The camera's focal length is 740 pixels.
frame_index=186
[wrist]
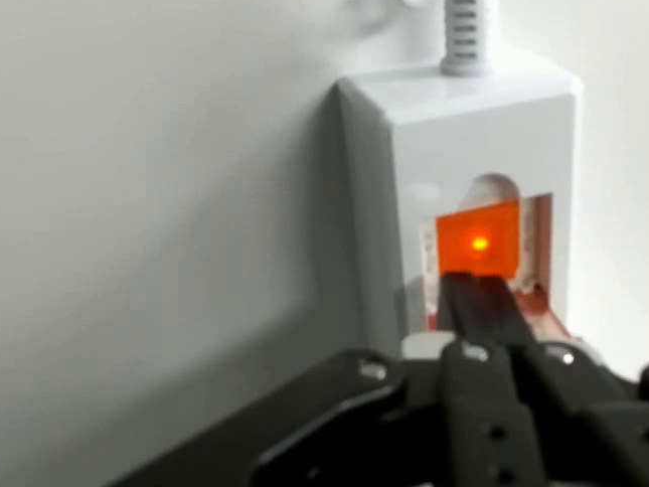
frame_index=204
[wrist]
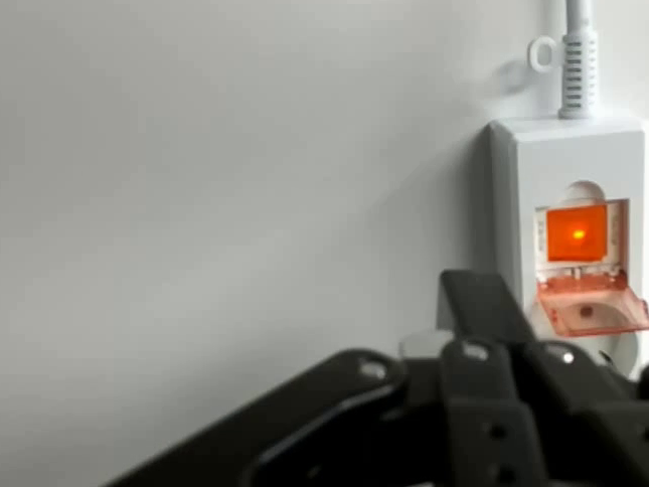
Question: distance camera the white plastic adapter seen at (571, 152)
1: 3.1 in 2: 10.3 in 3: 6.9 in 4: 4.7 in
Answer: 2

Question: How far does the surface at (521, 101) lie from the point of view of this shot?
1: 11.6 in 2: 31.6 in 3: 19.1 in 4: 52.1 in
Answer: 1

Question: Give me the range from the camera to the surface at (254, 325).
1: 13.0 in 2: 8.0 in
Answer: 1

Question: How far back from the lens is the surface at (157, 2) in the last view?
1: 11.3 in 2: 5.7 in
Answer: 1

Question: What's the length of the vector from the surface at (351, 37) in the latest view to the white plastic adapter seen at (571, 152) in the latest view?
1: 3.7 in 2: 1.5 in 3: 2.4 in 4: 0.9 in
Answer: 1

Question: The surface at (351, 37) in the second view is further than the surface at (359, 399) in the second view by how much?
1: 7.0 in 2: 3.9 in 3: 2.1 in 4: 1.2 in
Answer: 1

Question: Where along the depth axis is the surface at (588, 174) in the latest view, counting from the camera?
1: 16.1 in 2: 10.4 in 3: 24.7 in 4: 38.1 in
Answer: 2

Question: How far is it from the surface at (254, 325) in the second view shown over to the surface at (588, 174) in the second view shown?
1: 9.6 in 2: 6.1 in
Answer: 2

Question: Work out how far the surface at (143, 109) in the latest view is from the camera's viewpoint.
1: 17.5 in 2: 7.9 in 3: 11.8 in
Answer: 3

